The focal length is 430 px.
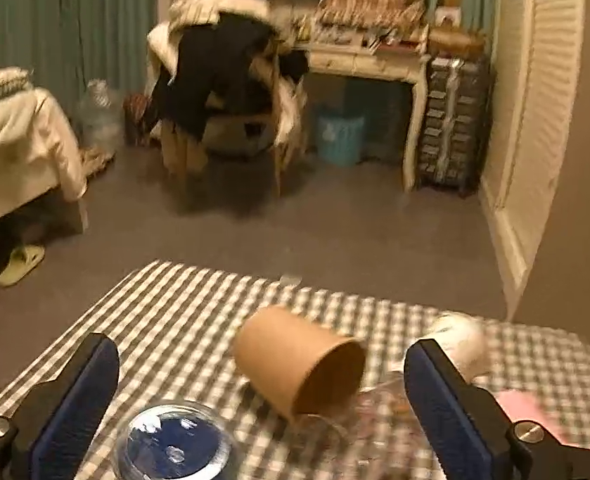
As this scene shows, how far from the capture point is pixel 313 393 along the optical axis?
1.109ft

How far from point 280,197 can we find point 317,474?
6.025 ft

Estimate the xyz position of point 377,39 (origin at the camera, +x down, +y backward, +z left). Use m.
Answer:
(-1.059, -2.107, -0.456)

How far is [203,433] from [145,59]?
10.766 ft

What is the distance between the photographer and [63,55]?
3069 millimetres

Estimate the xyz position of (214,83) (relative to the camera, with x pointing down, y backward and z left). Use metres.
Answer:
(-0.581, -1.519, 0.293)

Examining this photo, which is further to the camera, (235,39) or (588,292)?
(235,39)

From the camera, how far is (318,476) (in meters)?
0.302

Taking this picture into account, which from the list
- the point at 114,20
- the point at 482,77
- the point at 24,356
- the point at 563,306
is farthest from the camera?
the point at 114,20

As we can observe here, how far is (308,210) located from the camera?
199.1 centimetres

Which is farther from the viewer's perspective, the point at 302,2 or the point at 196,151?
the point at 302,2

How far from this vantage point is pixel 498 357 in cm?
42.3

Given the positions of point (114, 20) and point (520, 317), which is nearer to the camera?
point (520, 317)

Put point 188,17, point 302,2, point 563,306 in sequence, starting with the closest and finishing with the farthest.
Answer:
point 563,306 → point 188,17 → point 302,2

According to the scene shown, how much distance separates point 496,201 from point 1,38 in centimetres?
338.2

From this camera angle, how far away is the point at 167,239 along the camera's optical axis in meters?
1.673

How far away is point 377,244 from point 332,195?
49.6 centimetres

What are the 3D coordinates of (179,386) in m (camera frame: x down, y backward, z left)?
(0.137, -0.378, 0.106)

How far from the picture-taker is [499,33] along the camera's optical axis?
2033 millimetres

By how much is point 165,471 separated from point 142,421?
1.41 inches

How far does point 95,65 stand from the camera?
3.101 meters

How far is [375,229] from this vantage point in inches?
73.02

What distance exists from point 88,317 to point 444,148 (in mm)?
2063
